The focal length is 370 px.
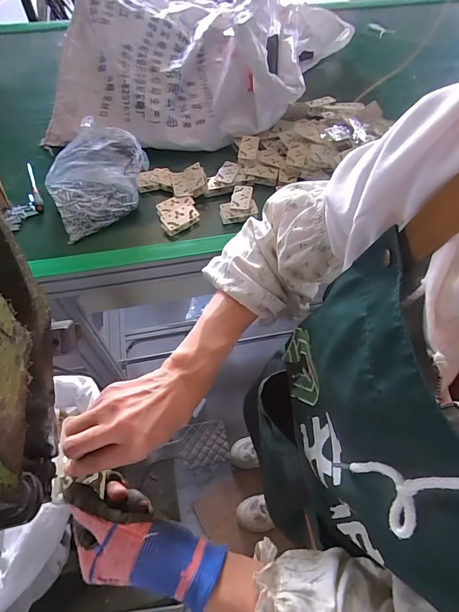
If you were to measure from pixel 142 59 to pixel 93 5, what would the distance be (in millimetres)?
173

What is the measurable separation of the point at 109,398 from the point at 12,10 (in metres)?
2.16

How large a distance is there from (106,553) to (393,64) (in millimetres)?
1669

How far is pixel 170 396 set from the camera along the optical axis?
332 millimetres

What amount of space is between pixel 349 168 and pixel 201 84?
0.81 meters

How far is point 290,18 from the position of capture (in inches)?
41.16

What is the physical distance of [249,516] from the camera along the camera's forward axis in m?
1.20

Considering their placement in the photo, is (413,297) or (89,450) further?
(89,450)

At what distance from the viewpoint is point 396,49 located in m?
1.33

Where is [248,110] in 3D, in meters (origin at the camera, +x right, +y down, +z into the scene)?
(0.050, -0.513, 0.960)

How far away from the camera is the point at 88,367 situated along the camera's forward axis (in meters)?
1.28

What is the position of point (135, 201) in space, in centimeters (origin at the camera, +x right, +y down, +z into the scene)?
(-20.4, -22.6, 79.4)

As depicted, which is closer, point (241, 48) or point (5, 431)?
point (5, 431)

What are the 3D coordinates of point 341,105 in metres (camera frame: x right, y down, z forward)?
(0.297, -0.531, 0.970)

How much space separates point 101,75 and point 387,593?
1125mm

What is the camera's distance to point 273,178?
0.87m

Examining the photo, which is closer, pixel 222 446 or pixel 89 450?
pixel 89 450

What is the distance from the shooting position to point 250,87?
95.4 cm

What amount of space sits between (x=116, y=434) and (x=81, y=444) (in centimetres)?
3.0

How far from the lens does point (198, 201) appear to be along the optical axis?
85.3 centimetres

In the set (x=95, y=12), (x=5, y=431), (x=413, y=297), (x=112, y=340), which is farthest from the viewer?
(x=112, y=340)

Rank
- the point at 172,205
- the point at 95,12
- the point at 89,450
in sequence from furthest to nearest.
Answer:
the point at 95,12, the point at 172,205, the point at 89,450

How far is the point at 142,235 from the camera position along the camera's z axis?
824 millimetres
